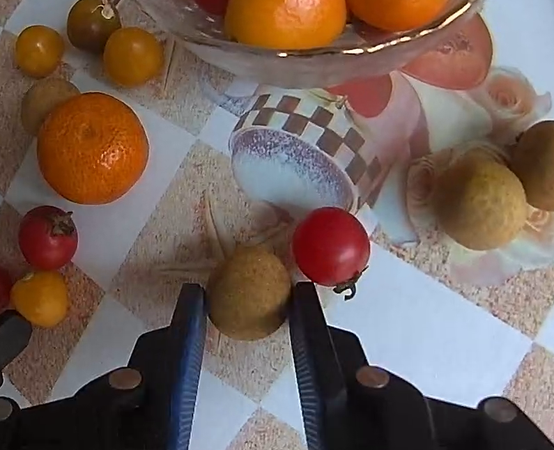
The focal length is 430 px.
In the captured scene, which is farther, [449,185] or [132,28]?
[132,28]

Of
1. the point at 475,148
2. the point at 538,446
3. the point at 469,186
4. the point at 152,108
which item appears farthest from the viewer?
the point at 152,108

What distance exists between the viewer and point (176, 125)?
0.143 metres

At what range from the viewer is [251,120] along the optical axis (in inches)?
5.47

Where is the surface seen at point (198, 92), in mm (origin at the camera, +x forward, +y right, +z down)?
(143, -27, -46)

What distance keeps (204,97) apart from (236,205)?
0.040 metres

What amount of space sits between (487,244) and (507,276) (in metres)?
0.023

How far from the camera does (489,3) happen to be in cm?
12.8

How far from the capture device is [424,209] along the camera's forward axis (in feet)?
0.417

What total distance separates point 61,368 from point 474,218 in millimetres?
150

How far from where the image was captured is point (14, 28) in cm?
16.4

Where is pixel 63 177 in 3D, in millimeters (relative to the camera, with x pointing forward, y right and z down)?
(119, -65, -14)

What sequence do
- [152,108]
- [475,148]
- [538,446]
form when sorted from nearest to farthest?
[538,446] → [475,148] → [152,108]

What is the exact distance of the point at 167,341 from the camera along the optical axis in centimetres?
9.1

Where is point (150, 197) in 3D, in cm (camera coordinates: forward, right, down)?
(14.3, -4.3, -0.9)

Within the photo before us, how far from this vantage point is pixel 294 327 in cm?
10.8

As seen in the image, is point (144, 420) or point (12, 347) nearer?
point (144, 420)

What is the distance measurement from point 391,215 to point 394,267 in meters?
0.016

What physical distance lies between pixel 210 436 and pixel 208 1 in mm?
145

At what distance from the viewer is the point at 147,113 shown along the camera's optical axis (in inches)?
5.74

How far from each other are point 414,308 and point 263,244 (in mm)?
51

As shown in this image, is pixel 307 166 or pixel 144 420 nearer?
pixel 144 420

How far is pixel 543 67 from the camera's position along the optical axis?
123mm
